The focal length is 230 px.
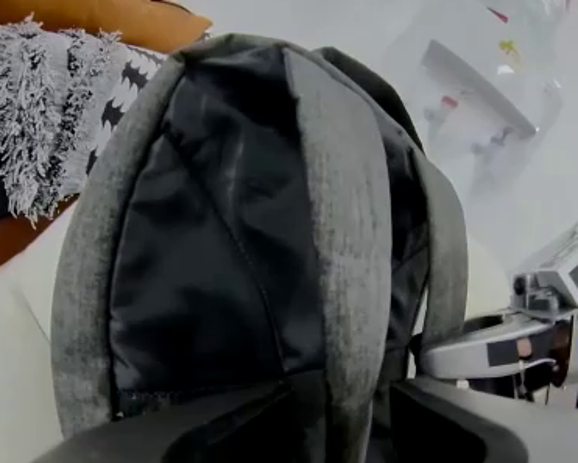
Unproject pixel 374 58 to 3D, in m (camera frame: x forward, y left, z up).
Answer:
(0.390, -0.149, 0.340)

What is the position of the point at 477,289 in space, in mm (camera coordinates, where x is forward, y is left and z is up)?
(272, -278, -79)

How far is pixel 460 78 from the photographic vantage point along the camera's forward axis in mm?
266

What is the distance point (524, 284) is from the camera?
0.469 ft

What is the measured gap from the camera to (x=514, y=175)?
307 millimetres

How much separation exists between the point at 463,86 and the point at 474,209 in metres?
0.219

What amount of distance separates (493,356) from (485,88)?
37.8 centimetres

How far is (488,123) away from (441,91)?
0.320 feet

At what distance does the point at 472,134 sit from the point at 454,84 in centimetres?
8.7

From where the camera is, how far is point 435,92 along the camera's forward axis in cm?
28.9

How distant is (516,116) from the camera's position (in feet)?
0.855

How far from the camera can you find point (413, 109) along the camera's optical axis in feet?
1.024

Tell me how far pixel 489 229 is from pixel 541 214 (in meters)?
0.238

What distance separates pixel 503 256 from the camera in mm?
668

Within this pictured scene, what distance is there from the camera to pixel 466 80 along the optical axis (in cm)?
26.4

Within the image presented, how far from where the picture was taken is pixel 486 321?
0.166m

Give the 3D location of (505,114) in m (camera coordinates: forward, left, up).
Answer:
(0.267, -0.332, 0.206)
